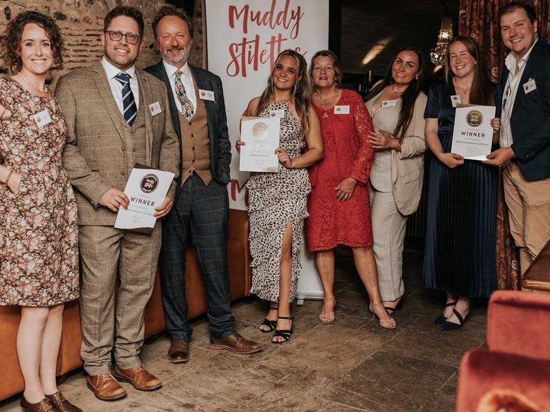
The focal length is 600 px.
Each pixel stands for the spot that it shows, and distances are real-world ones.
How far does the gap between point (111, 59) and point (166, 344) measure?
1770 millimetres

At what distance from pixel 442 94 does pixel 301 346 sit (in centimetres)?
185

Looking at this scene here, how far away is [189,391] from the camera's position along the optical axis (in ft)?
10.1

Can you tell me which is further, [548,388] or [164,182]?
[164,182]

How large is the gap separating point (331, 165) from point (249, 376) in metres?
1.48

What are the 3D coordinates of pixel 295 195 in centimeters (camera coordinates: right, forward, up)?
(13, 378, 6)

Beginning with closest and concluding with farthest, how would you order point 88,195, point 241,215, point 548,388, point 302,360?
point 548,388 → point 88,195 → point 302,360 → point 241,215

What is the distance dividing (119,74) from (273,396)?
1.79 m

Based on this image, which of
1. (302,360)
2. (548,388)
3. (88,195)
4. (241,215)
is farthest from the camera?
(241,215)

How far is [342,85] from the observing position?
484 cm

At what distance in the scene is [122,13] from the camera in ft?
9.68

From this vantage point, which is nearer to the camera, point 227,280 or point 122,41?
point 122,41

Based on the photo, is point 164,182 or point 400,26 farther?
point 400,26

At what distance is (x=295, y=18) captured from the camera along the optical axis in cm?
446

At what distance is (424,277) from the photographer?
416 centimetres

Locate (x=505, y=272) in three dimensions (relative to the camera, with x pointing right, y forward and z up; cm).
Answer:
(167, 437, -48)

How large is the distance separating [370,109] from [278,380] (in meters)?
2.01

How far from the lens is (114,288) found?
127 inches

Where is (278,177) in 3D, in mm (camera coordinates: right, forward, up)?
(21, 3761, 177)

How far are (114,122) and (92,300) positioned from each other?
2.91 feet

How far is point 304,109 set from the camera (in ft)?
12.4

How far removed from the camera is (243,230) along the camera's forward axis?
171 inches

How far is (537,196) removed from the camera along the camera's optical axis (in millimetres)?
3657
